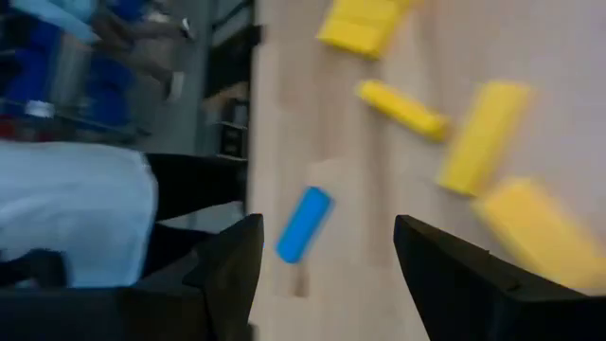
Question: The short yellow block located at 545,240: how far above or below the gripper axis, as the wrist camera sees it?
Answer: 3.2 cm down in the wrist view.

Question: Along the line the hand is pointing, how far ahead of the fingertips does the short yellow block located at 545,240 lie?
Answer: Around 3.8 cm to go.

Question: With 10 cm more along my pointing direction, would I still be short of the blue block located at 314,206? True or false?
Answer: true

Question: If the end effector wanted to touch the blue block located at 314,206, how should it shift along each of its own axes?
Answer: You'd move 0.1 cm left, 7.6 cm down and 16.2 cm forward.

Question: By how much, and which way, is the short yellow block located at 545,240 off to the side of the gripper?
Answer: My estimate is 11.3 cm right.

